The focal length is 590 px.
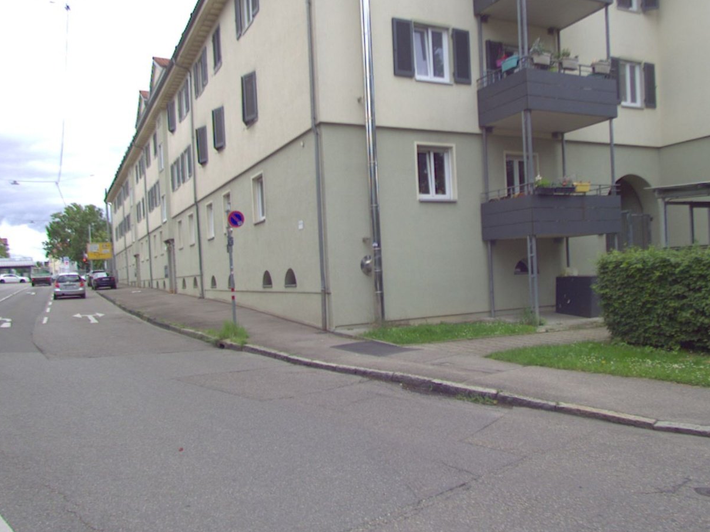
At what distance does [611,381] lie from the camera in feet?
25.9

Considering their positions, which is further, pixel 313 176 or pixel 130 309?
pixel 130 309

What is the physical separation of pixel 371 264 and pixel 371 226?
0.91m

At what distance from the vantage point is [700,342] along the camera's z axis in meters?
10.5

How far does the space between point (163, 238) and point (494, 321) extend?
23609mm

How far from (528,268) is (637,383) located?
9402 millimetres

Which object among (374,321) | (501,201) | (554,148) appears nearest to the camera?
(374,321)

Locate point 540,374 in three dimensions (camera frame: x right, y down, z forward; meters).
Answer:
(2.72, 1.55, 8.54)

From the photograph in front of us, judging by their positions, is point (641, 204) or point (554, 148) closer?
point (554, 148)

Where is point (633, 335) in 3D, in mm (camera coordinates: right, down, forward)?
(5049, 1220, 10616)

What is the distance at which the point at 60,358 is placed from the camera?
39.5ft

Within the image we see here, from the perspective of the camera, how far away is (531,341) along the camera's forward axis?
12.2 meters

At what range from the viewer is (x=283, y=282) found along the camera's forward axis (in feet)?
54.4

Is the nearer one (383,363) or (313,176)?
(383,363)

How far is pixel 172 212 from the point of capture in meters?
31.6

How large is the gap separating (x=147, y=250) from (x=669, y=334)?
128ft

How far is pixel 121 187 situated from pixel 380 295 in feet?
157

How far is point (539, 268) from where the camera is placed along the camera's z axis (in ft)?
54.8

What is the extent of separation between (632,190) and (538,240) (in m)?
5.82

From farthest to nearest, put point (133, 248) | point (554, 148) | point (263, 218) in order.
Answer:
point (133, 248) → point (263, 218) → point (554, 148)

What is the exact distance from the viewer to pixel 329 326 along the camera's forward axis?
13.9 meters

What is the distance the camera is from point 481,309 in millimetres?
15664

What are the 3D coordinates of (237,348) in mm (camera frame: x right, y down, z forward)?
(-2584, 1763, 12843)
